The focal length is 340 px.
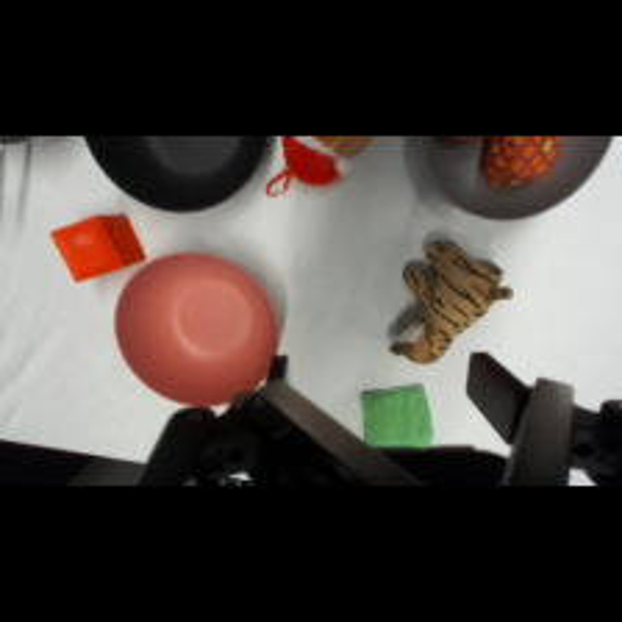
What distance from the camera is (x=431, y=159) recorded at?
1.132 ft

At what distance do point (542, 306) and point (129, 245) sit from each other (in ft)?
1.596

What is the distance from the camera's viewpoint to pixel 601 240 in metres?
0.382

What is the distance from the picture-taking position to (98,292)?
16.07 inches

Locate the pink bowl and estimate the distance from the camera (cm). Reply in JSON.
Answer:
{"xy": [195, 329], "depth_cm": 41.3}

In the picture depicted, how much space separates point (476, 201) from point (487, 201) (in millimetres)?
12

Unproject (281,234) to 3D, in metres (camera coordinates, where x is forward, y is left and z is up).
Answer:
(0.386, 0.035, 0.093)

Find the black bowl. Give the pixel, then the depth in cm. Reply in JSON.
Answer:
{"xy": [179, 167], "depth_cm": 36.6}

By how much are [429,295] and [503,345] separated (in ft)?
0.483

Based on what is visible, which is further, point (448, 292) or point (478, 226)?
point (478, 226)

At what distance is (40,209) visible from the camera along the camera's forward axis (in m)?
0.383

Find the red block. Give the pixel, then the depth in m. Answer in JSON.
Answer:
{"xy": [98, 245], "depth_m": 0.344}

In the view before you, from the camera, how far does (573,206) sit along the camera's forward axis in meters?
0.372

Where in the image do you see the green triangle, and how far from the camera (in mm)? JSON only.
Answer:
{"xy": [398, 415], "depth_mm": 410}

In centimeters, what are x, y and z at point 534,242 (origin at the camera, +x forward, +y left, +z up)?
(38.4, -25.4, 8.3)

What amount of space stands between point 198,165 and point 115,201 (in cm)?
10.6

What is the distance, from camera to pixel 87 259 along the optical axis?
348 millimetres

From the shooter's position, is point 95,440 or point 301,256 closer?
point 301,256

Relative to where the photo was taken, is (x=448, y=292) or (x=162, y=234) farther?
(x=162, y=234)

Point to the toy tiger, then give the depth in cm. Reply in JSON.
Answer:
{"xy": [448, 298], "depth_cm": 33.7}

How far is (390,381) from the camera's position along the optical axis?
0.436m

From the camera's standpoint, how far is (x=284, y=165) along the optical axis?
364 mm
